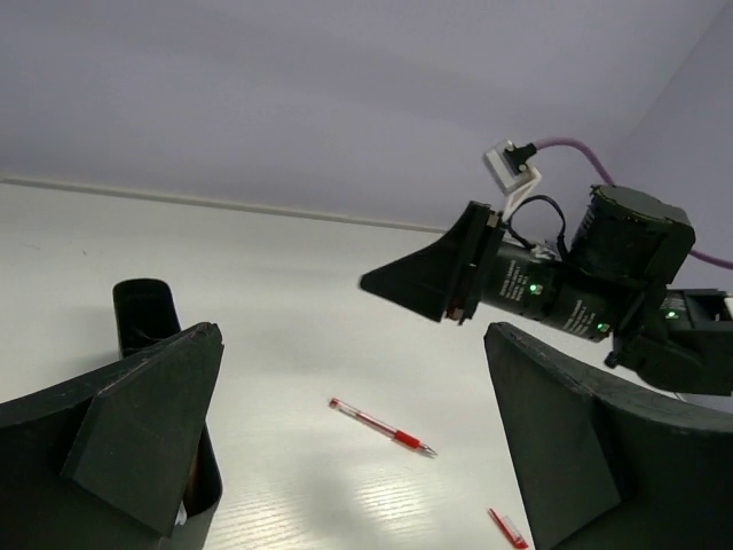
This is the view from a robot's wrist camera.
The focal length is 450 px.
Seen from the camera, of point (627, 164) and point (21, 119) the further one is point (627, 164).
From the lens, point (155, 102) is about 63 centimeters away.
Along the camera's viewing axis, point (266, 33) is 62 centimeters out.
